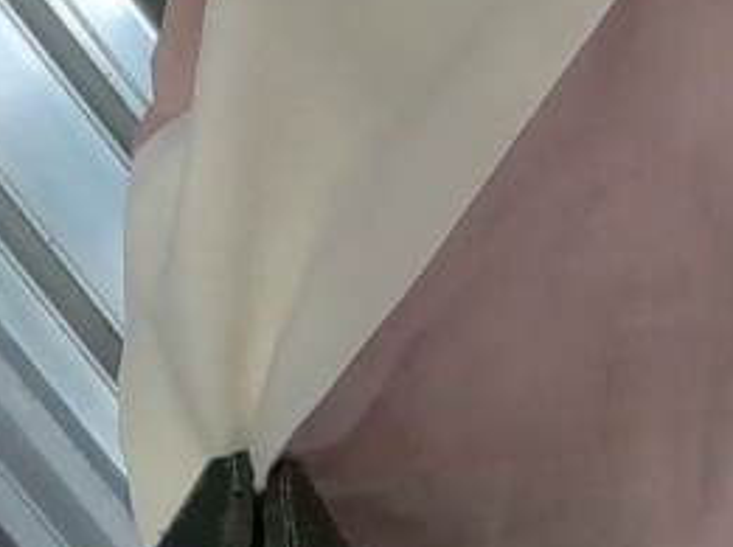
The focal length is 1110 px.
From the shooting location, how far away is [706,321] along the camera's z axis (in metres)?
0.154

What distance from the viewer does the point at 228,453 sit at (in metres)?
0.139

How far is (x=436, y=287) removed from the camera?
15.0 centimetres

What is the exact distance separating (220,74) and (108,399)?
0.081 meters

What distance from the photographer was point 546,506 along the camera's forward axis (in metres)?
0.156

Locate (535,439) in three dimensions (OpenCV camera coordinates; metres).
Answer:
(0.023, 0.023, 0.155)

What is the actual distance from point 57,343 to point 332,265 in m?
0.075

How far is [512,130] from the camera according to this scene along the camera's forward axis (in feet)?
0.460

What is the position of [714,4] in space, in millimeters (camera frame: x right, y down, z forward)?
(43, -34, 143)

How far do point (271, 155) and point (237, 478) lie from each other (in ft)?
0.129

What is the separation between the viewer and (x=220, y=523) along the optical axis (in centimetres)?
10.8

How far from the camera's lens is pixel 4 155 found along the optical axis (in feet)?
0.602

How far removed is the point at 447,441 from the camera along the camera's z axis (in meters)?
0.154

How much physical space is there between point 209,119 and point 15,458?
0.097 metres

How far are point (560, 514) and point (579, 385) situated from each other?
0.060ft

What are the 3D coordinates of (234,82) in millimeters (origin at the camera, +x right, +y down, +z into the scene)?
(-16, -23, 133)

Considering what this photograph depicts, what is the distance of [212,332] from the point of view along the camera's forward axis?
14.0cm
